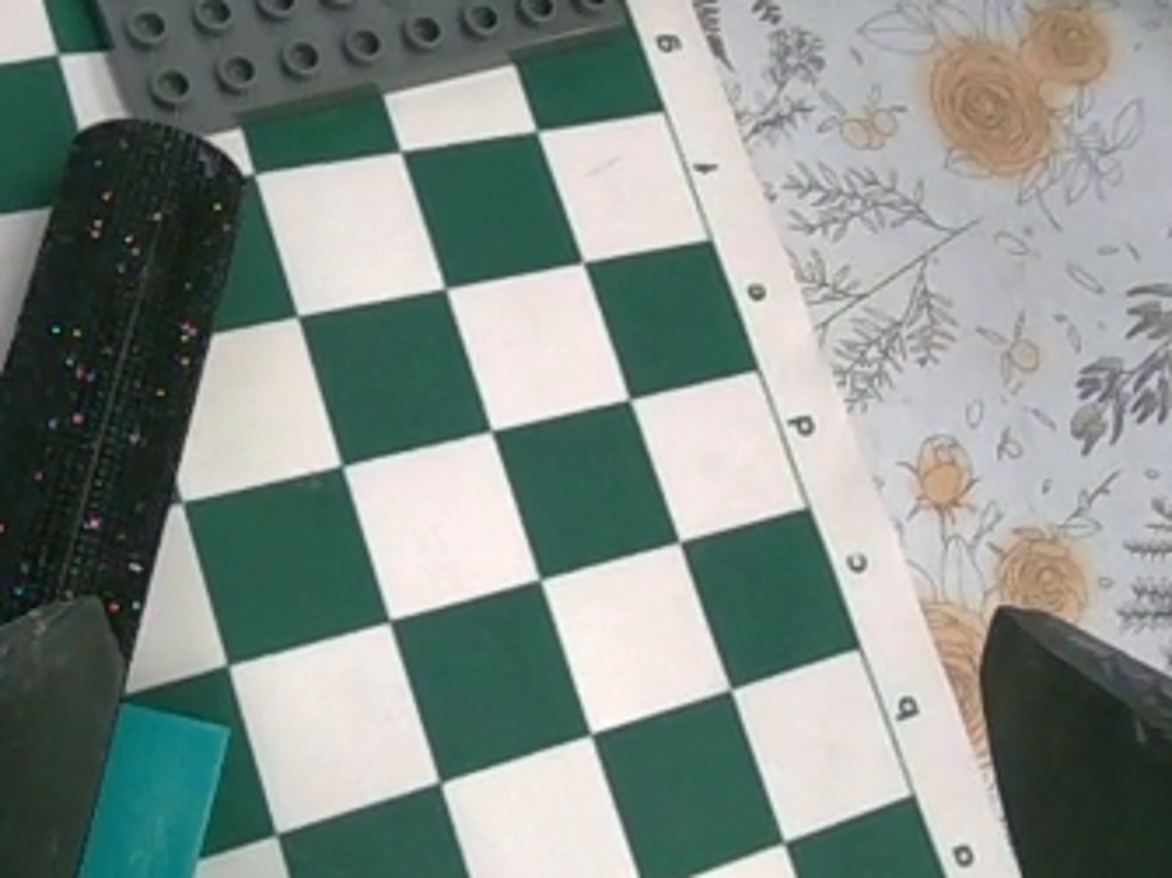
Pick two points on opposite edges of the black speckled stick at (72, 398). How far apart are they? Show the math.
Physical size ≈ 3.6 cm
Edge pixels: (1, 379), (183, 429)
Size in the image = √((183 - 1)² + (429 - 379)²) = 189 px
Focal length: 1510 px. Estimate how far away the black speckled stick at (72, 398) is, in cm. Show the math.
Depth = focal length × physical size / size in the image = 1510 × 3.6 / 189 = 28.8 cm
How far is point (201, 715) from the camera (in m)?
0.316
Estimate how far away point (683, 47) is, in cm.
40.6
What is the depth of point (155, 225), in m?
0.306
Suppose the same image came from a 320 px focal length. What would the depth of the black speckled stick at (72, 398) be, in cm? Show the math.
Depth = focal length × physical size / size in the image = 320 × 3.6 / 189 = 6.1 cm
